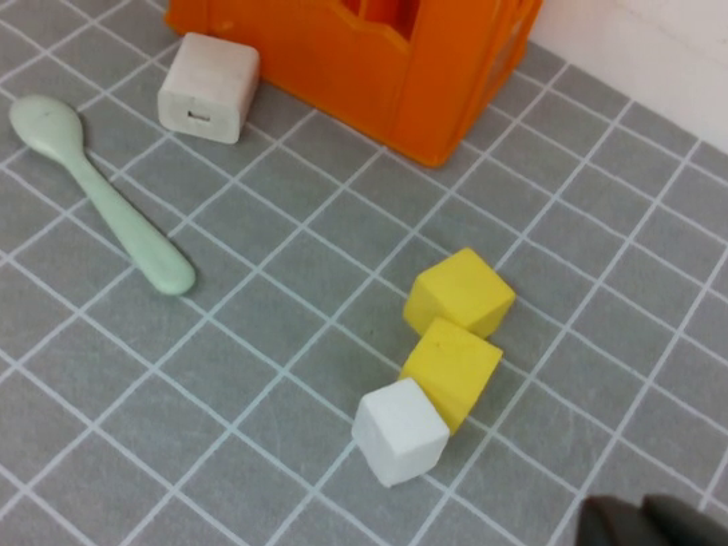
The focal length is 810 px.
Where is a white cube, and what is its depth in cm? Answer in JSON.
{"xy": [206, 90], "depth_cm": 46.2}
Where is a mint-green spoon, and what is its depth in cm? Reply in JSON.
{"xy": [46, 123], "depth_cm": 46.4}
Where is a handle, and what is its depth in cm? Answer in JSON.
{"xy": [162, 264], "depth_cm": 42.4}
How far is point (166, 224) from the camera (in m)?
0.44
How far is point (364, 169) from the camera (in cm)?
48.5
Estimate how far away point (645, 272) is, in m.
0.47
